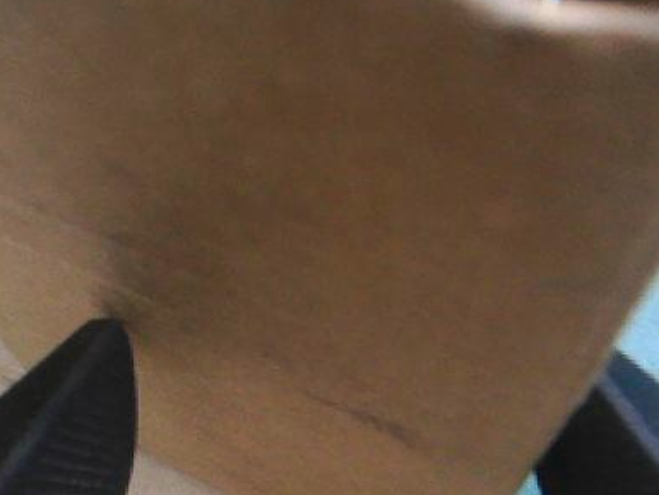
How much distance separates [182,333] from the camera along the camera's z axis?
12.1 cm

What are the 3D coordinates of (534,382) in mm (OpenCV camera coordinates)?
(22, 14, 93)

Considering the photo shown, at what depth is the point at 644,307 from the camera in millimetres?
219

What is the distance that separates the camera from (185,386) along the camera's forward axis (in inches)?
5.58

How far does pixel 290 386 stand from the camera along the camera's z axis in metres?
0.12

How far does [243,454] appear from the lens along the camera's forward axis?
0.17 m

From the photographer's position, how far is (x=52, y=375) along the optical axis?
3.99 inches

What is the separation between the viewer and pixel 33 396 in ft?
0.32

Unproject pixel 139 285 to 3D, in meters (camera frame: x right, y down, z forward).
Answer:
(-0.025, 0.005, 0.113)

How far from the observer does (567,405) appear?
9.7 cm

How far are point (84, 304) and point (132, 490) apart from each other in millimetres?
104

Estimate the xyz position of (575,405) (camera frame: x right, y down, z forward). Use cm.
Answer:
(2.8, 1.7, 9.8)

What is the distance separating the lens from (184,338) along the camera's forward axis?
0.402 feet
